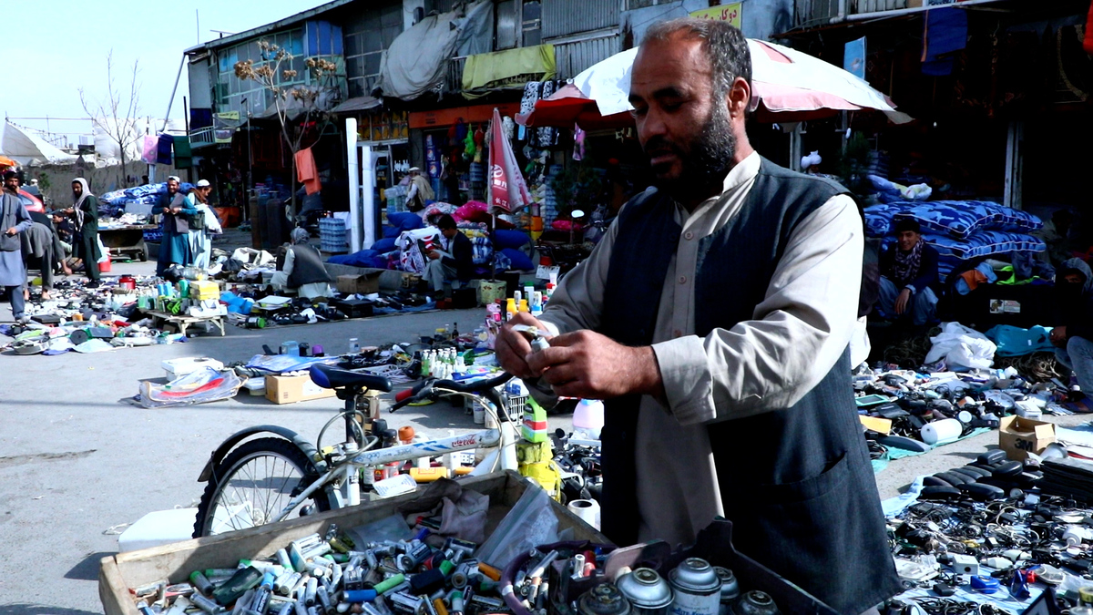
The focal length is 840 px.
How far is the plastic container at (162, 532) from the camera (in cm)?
421.9
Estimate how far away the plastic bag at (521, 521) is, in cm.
228.1
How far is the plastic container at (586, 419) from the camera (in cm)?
639.8
